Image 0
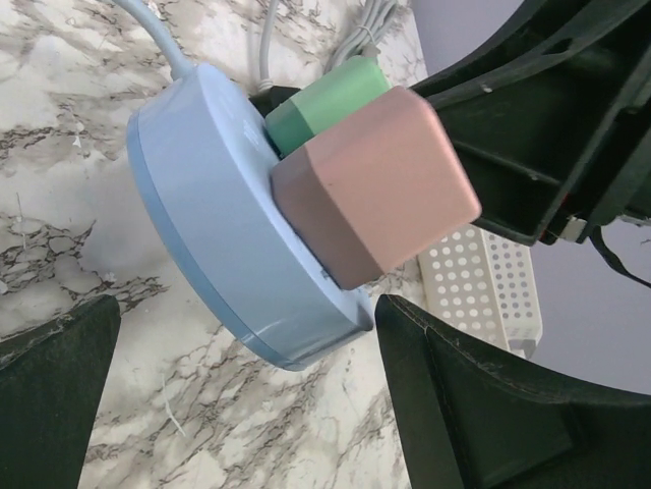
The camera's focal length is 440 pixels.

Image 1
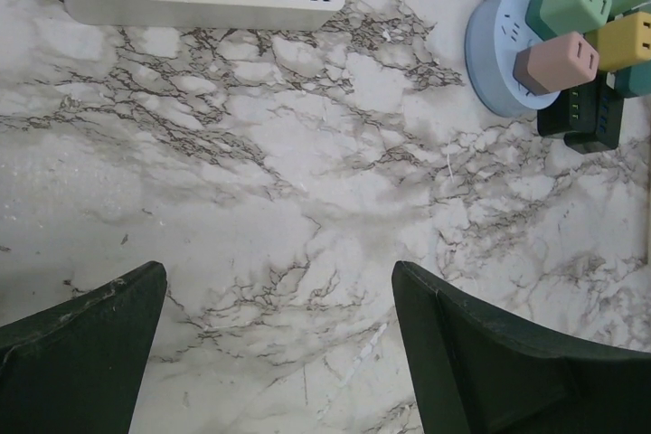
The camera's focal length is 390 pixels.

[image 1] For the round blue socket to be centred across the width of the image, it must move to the left.
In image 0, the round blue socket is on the left.
